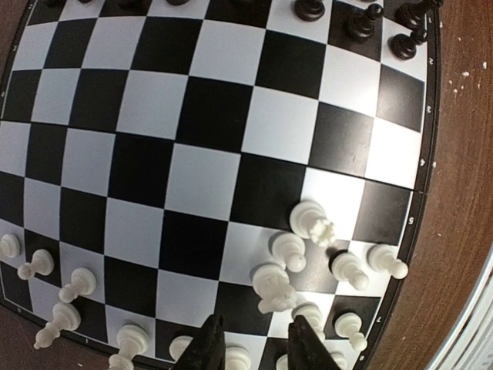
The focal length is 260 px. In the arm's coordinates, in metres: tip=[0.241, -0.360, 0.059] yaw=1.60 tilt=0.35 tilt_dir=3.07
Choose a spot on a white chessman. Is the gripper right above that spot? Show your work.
White chessman: pixel (319, 229)
Going straight down, the gripper lands at: (253, 291)
Offset right in the picture ≈ 0.024 m
Offset up in the picture ≈ 0.038 m
Picture right, in the arm's axes = (cos(yaw), sin(yaw)) = (cos(1.60), sin(1.60)) = (-0.029, 1.000)
Picture up, in the arm's axes = (-sin(yaw), cos(yaw)) = (-1.000, -0.029)
Move = offset right × picture right + offset up × picture up = 0.024 × (-0.029, 1.000) + 0.038 × (-1.000, -0.029) = (-0.039, 0.023) m
Target = tip + move = (0.241, -0.360) + (-0.039, 0.023) = (0.202, -0.337) m
Length of the move = √((-0.039)² + 0.023²) = 0.045 m
Lined up (within 0.02 m)? 0.045 ≥ 0.02, so no
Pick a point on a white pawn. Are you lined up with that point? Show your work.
White pawn: pixel (65, 314)
Going straight down, the gripper lands at: (253, 291)
Offset right in the picture ≈ -0.111 m
Offset up in the picture ≈ -0.022 m
Picture right, in the arm's axes = (cos(yaw), sin(yaw)) = (cos(1.60), sin(1.60)) = (-0.029, 1.000)
Picture up, in the arm's axes = (-sin(yaw), cos(yaw)) = (-1.000, -0.029)
Move = offset right × picture right + offset up × picture up = -0.111 × (-0.029, 1.000) + (-0.022) × (-1.000, -0.029) = (0.025, -0.110) m
Target = tip + move = (0.241, -0.360) + (0.025, -0.110) = (0.266, -0.470) m
Length of the move = √(0.025² + (-0.110)²) = 0.113 m
Lined up (within 0.02 m)? 0.113 ≥ 0.02, so no
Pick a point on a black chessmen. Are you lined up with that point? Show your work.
Black chessmen: pixel (403, 44)
Going straight down, the gripper lands at: (253, 291)
Offset right in the picture ≈ 0.079 m
Offset up in the picture ≈ 0.131 m
Picture right, in the arm's axes = (cos(yaw), sin(yaw)) = (cos(1.60), sin(1.60)) = (-0.029, 1.000)
Picture up, in the arm's axes = (-sin(yaw), cos(yaw)) = (-1.000, -0.029)
Move = offset right × picture right + offset up × picture up = 0.079 × (-0.029, 1.000) + 0.131 × (-1.000, -0.029) = (-0.133, 0.075) m
Target = tip + move = (0.241, -0.360) + (-0.133, 0.075) = (0.108, -0.285) m
Length of the move = √((-0.133)² + 0.075²) = 0.153 m
Lined up (within 0.02 m)? 0.153 ≥ 0.02, so no
